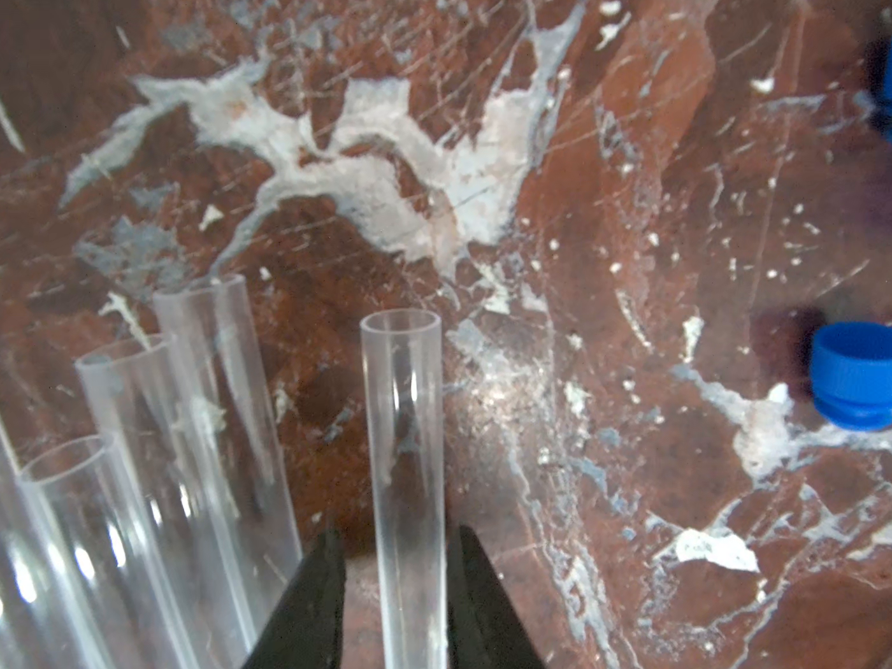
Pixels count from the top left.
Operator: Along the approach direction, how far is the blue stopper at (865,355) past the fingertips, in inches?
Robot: Around 0.5 in forward.
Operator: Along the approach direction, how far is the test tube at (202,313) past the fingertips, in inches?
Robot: Around 0.5 in forward.
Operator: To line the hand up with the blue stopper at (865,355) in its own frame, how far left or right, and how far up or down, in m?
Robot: It's 0.097 m to the right and 0.040 m up.
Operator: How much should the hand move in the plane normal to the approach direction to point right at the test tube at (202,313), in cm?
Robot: To line the gripper up with the test tube at (202,313) in its own frame, it should move 3.8 cm to the left and 4.9 cm up.
